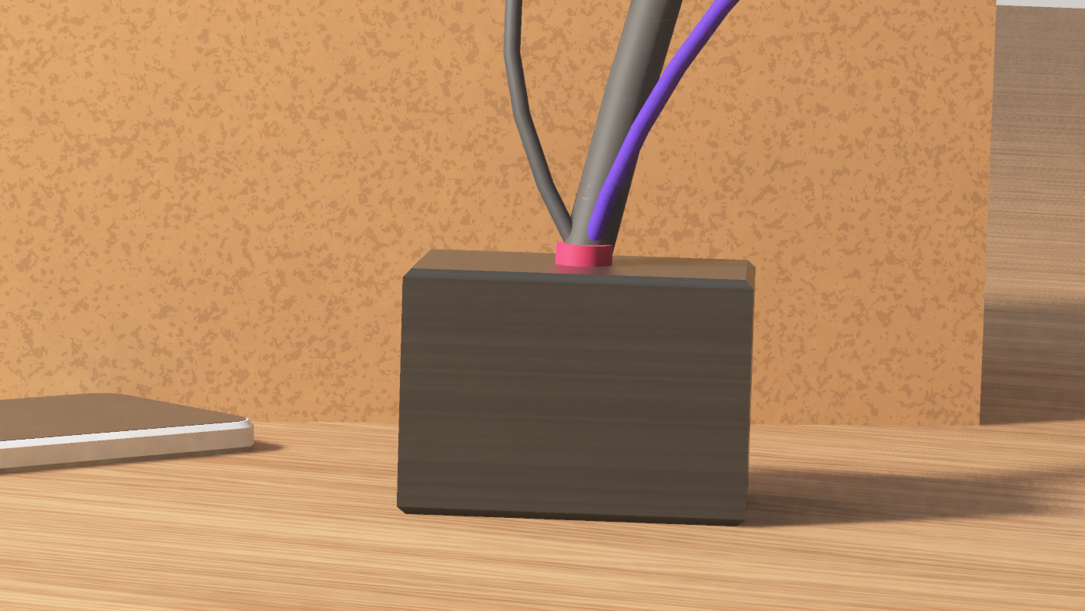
Q1. What's the camera's distance to the spot at (x=174, y=51) (centimeters)?
A1. 113.9 cm

Q2. What's the depth to the spot at (x=529, y=457) (centimeters)?
A2. 98.9 cm

Q3. Need to know the nearer one: the spot at (x=518, y=368) or the spot at (x=766, y=440).
A3. the spot at (x=518, y=368)

Q4. How far from the spot at (x=766, y=440) is the spot at (x=303, y=59) (centimeters)?
A4. 16.6 cm

Q5. The spot at (x=164, y=113) is how far from the camera (centimeters)?
A5. 114.0 cm

